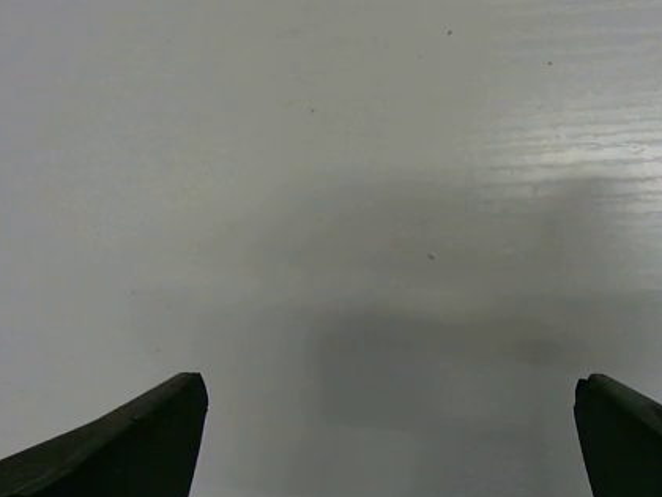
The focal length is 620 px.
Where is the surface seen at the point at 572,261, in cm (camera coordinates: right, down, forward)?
(7.9, 0.4, 19.6)

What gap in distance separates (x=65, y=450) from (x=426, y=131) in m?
0.152

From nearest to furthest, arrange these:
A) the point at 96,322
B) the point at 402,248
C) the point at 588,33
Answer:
1. the point at 588,33
2. the point at 402,248
3. the point at 96,322

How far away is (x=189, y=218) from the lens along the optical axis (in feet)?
0.814

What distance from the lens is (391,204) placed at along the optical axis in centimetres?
21.8

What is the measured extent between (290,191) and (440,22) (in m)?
0.078

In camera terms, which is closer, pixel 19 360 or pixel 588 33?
pixel 588 33

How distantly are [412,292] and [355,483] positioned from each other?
0.077 meters

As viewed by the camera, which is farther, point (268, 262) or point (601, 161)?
point (268, 262)

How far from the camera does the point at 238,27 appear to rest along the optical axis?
236 millimetres

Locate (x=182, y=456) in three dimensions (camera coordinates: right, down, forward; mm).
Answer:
(-32, 45, 135)

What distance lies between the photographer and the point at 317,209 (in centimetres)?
22.8

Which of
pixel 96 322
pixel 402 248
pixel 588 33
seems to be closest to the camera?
pixel 588 33

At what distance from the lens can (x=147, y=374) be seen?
0.260 meters

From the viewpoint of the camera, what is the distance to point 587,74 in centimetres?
19.2

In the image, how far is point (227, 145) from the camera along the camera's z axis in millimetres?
240

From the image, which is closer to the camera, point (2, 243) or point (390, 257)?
point (390, 257)

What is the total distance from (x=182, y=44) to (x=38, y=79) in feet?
0.223

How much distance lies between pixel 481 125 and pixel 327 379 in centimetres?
10.6

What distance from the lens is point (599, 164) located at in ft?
0.628

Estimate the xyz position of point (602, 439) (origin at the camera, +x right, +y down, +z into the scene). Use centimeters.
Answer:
(5.7, 4.0, 12.2)

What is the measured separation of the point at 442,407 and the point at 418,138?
0.095 m

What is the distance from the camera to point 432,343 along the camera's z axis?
0.705ft
